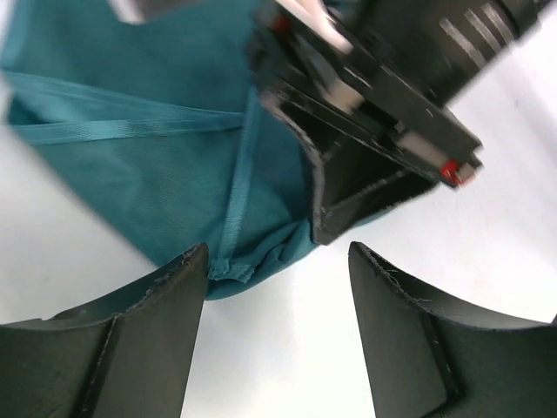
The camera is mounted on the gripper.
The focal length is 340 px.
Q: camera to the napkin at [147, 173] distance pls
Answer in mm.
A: About 184 mm.
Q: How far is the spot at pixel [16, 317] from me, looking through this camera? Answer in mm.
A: Maybe 151 mm.
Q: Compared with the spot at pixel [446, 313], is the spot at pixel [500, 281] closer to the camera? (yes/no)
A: no
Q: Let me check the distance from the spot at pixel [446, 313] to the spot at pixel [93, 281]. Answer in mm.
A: About 160 mm, straight-line.
